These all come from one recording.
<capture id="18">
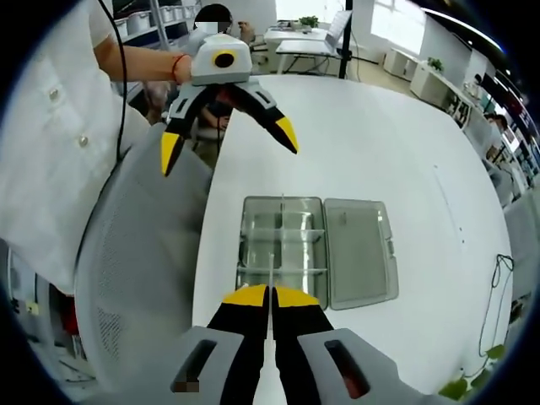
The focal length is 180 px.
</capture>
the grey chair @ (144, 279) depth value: 0.193 metres
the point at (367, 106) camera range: 0.464 metres
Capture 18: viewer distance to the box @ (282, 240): 0.274 metres
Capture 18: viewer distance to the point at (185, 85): 0.177 metres
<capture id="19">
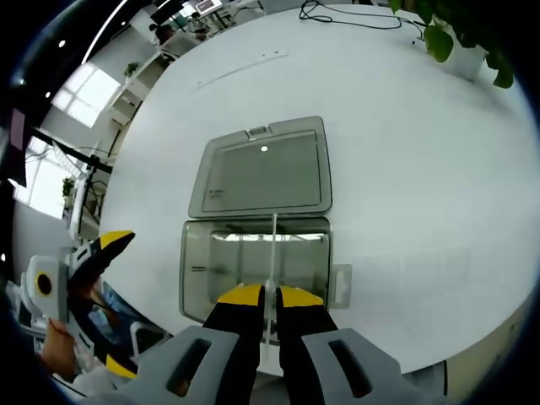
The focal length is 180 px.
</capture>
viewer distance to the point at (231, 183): 0.207 metres
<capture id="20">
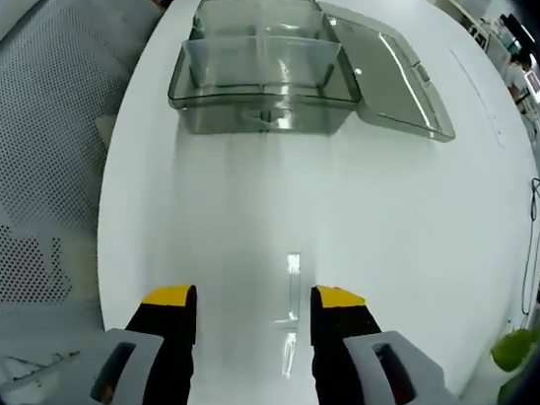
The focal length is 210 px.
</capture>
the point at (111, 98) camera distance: 0.150 metres
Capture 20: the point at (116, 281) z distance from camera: 0.116 metres
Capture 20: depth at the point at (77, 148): 0.118 metres
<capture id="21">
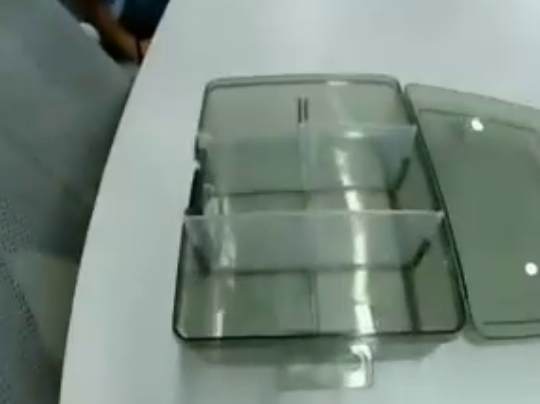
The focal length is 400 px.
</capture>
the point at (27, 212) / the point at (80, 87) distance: 0.112 metres
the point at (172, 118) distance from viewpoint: 0.287 metres
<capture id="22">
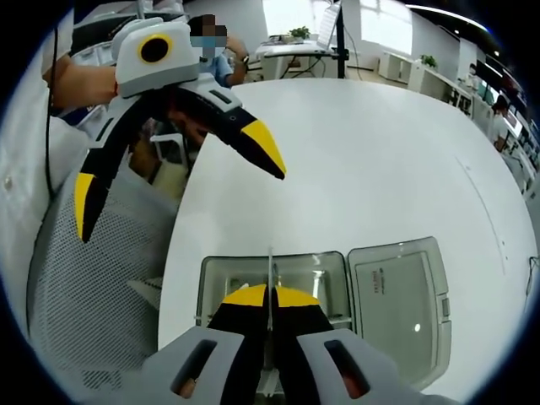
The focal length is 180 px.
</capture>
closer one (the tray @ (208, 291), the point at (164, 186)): the tray @ (208, 291)
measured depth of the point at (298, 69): 2.504 metres
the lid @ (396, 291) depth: 0.116 metres
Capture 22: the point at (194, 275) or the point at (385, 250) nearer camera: the point at (385, 250)
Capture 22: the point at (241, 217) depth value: 0.212 metres
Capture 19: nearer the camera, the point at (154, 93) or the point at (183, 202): the point at (183, 202)
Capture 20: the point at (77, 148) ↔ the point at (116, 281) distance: 0.118 metres
